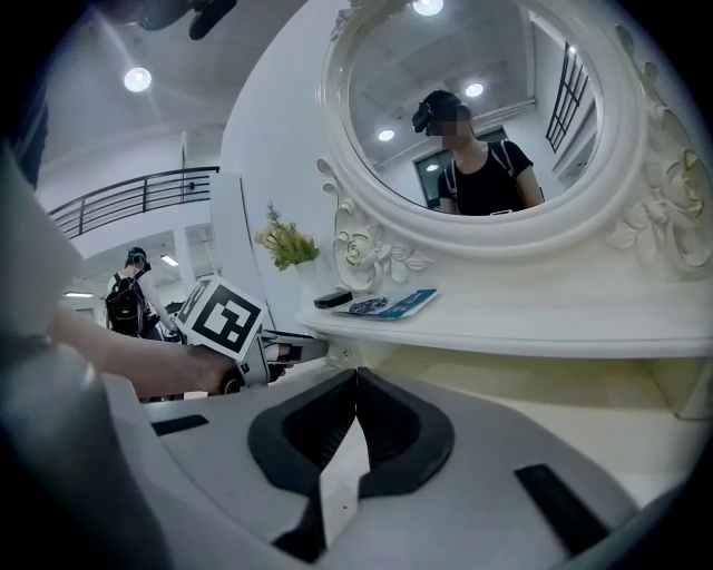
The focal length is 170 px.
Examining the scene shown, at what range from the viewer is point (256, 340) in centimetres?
15.8

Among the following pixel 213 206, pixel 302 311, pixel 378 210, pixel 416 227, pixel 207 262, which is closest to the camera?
pixel 416 227

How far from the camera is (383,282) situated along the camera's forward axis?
310 mm

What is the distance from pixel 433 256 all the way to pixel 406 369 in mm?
168

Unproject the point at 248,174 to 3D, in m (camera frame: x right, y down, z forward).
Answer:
(-0.717, -0.741, 0.880)

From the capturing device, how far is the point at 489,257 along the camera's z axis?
0.556 feet

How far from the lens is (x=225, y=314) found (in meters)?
0.138

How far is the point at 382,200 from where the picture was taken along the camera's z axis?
0.244 meters

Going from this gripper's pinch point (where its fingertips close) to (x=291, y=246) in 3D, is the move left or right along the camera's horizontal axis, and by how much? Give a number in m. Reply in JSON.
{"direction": "left", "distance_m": 0.154}

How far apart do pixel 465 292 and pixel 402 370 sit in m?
0.142

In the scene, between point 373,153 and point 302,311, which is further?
point 302,311

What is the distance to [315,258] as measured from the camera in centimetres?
43.1

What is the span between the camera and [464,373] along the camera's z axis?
0.179 metres

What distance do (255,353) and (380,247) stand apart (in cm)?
24.4

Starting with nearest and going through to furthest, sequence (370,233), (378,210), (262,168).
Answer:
1. (378,210)
2. (370,233)
3. (262,168)

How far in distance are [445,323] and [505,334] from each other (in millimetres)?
58

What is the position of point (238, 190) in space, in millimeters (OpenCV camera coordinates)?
(-922, -743, 1050)

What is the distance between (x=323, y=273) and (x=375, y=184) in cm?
26.6

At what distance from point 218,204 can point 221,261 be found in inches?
17.01

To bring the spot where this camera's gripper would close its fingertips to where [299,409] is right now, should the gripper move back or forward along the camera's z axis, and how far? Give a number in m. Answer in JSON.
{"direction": "back", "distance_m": 0.048}

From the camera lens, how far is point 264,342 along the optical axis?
0.583ft

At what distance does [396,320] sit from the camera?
0.628ft

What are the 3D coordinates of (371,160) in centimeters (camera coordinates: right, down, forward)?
(2.6, -23.3, 27.1)

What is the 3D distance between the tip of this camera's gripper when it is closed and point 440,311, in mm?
131

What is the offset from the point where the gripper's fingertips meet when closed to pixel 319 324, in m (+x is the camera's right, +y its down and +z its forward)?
(-0.053, 0.007, 0.150)

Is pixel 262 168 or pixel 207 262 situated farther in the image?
pixel 207 262

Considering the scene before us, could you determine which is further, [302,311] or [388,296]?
[302,311]
